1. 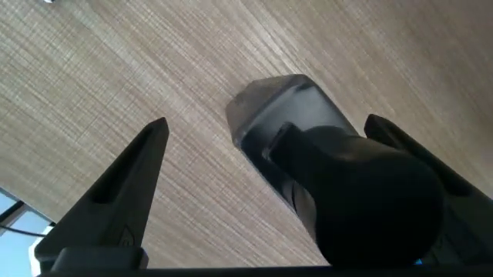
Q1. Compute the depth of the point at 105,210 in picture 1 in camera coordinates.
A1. 7.2 centimeters

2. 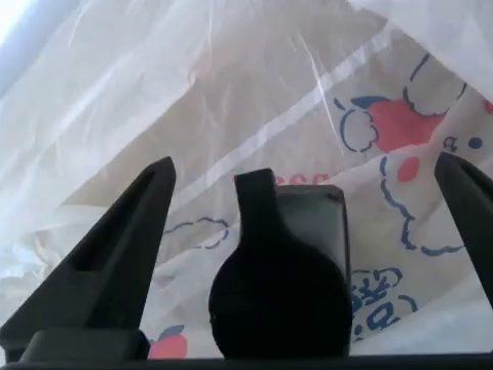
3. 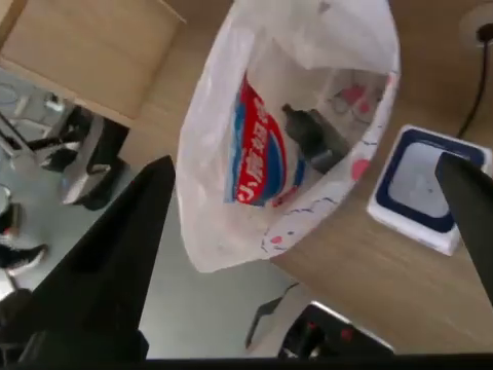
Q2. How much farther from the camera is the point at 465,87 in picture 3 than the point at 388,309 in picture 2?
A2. 20.1 centimeters

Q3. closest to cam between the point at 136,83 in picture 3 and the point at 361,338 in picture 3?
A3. the point at 361,338 in picture 3

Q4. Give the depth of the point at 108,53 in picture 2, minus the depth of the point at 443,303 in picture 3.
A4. -9.4 centimeters

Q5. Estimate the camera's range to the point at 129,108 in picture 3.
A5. 77.8 centimeters

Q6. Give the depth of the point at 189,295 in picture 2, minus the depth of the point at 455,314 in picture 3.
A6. -12.8 centimeters

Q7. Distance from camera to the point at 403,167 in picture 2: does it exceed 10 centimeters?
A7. yes

